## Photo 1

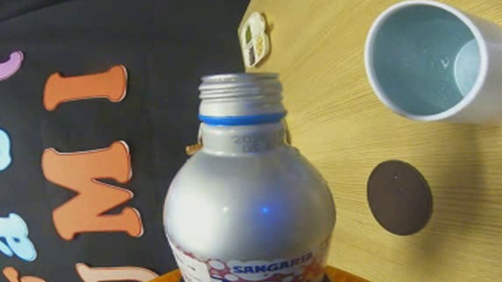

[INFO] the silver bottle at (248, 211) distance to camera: 0.082 meters
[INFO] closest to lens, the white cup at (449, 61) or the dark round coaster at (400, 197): the white cup
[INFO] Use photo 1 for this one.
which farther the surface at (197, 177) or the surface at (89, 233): the surface at (89, 233)
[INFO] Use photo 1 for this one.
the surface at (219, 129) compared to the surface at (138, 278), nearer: the surface at (219, 129)
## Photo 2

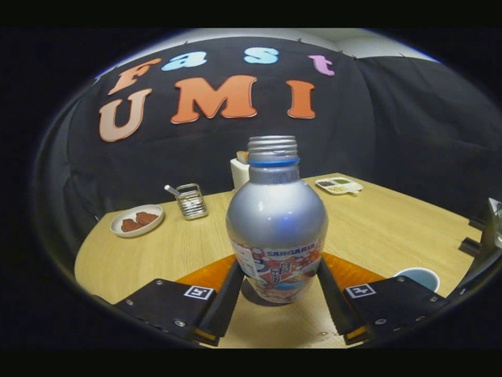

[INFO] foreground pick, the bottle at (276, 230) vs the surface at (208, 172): the bottle at (276, 230)
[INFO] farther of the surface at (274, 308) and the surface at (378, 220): the surface at (378, 220)
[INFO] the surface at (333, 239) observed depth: 0.272 meters
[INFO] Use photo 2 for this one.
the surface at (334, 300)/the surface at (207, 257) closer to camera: the surface at (334, 300)
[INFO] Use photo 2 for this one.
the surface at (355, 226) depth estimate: 0.297 meters
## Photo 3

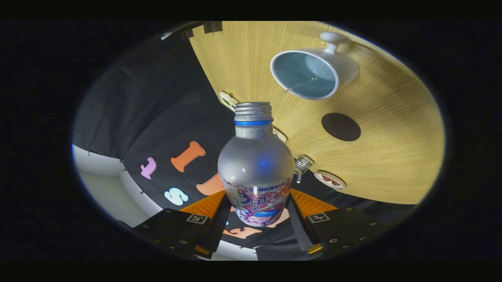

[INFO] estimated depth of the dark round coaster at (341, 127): 0.191 meters
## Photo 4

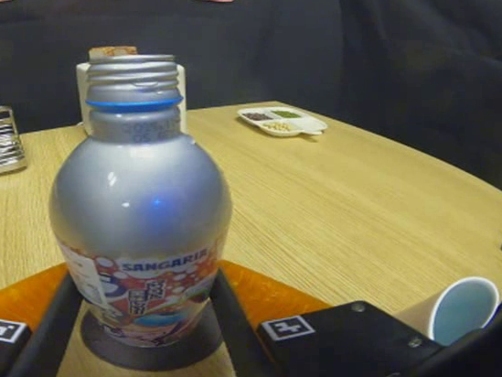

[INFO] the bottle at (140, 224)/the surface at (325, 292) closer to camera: the bottle at (140, 224)
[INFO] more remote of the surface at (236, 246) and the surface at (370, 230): the surface at (370, 230)
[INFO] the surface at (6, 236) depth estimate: 0.188 meters
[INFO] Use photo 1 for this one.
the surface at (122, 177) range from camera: 0.641 meters
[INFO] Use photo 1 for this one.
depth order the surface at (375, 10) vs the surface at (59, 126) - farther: the surface at (59, 126)
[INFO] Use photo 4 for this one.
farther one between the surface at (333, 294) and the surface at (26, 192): the surface at (26, 192)
